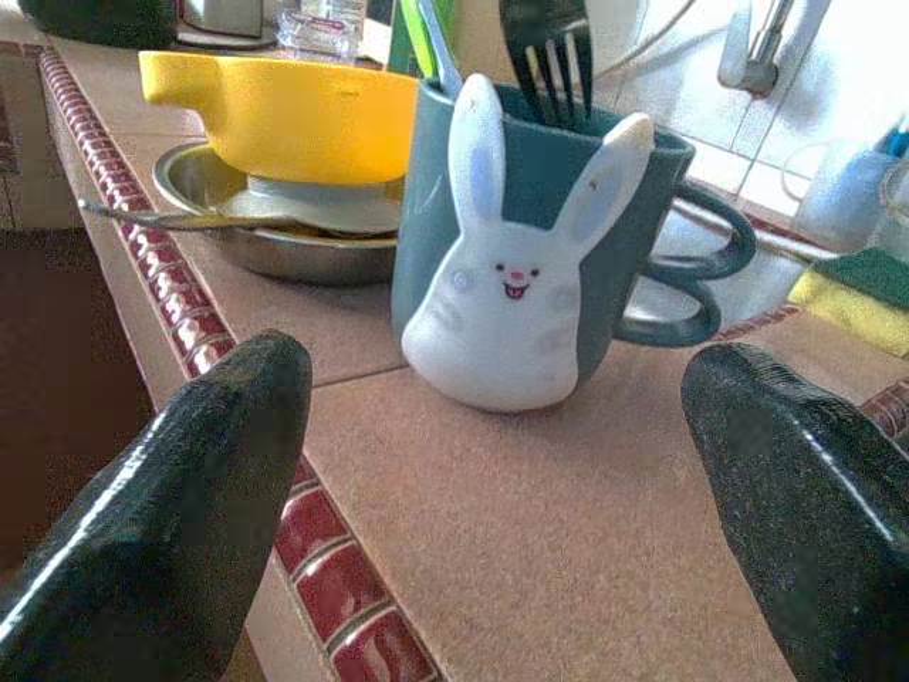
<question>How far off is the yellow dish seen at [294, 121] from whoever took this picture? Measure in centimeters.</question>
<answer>23.1 centimeters</answer>
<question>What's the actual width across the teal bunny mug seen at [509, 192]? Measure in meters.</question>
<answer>0.101 meters</answer>
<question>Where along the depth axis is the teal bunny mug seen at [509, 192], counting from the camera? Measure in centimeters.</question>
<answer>14.3 centimeters</answer>
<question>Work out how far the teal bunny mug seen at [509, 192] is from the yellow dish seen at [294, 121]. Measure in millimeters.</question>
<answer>128 millimeters</answer>
